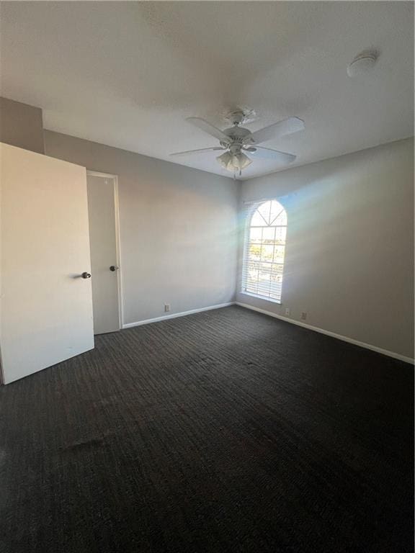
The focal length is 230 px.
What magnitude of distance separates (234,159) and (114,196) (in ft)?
6.17

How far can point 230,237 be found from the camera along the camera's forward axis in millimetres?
4738

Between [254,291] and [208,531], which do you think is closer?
[208,531]

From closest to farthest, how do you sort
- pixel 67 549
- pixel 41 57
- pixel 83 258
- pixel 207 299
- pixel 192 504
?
pixel 67 549, pixel 192 504, pixel 41 57, pixel 83 258, pixel 207 299

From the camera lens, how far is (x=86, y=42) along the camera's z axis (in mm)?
1417

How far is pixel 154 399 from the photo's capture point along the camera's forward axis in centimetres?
207

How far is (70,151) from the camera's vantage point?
2.86 meters

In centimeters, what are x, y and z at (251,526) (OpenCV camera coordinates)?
(22, 126, 118)

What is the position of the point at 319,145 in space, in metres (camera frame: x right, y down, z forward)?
(1.38, -1.61, 2.88)

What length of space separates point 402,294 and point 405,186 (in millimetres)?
1249

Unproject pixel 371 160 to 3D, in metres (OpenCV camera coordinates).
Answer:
(2.04, -1.45, 2.91)

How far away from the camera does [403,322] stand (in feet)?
9.18

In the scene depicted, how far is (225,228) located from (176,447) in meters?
3.72

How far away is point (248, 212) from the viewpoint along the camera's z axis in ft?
15.2

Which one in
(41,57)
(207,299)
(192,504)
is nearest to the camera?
(192,504)

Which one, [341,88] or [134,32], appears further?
[341,88]

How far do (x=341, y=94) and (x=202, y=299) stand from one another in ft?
11.3

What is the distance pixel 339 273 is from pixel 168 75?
305 centimetres

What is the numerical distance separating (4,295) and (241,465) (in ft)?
7.65

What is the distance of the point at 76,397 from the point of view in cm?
207

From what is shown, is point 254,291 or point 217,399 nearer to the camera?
point 217,399

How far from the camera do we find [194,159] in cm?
346

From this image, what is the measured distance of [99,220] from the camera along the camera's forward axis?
3117mm
